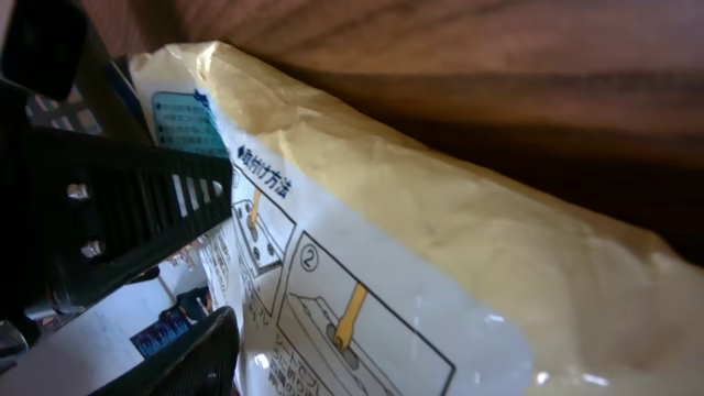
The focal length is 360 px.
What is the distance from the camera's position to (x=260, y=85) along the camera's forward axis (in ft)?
0.34

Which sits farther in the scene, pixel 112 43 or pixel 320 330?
pixel 112 43

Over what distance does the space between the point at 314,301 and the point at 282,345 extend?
0.073 feet

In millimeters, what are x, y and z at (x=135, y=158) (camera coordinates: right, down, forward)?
(-77, -14, 129)

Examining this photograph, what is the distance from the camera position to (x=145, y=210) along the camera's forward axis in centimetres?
13.2

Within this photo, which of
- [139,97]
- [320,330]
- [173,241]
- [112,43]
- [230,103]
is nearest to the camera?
[320,330]

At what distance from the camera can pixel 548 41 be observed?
0.05 m

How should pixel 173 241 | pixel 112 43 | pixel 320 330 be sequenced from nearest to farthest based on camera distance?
pixel 320 330, pixel 173 241, pixel 112 43

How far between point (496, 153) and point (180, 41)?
0.17 metres

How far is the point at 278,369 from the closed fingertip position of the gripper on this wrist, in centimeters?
2.4

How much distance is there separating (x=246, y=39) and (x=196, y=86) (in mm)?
25

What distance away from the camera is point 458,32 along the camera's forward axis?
61 millimetres

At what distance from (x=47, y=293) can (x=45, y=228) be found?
0.070 feet

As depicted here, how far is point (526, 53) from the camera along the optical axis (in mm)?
54

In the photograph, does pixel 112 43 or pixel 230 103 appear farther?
pixel 112 43

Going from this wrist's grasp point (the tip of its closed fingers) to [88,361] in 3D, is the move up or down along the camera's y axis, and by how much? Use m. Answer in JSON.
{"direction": "down", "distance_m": 1.372}

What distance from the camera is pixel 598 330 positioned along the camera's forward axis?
4.4 centimetres

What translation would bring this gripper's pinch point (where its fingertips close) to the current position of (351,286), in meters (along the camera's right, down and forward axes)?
(0.001, -0.016, -0.020)

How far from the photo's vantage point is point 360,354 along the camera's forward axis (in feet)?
0.24

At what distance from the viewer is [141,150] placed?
129 millimetres

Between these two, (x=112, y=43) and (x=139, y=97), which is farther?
(x=112, y=43)

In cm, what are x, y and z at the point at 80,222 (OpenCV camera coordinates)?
(-9.3, 0.9, 12.3)

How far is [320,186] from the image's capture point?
0.08 m

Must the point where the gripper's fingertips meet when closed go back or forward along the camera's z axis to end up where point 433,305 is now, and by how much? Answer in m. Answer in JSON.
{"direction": "back", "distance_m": 0.034}

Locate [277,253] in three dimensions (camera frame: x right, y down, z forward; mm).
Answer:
(-19, 15, 96)

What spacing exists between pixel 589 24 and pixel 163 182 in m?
0.13

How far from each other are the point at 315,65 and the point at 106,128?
15.92 inches
